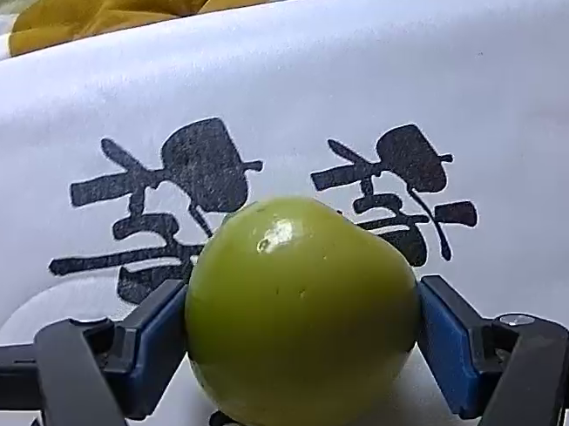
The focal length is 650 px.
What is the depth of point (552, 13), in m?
0.261
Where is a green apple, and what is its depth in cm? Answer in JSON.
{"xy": [303, 314], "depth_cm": 12.1}
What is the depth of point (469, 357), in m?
0.102
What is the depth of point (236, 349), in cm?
12.3
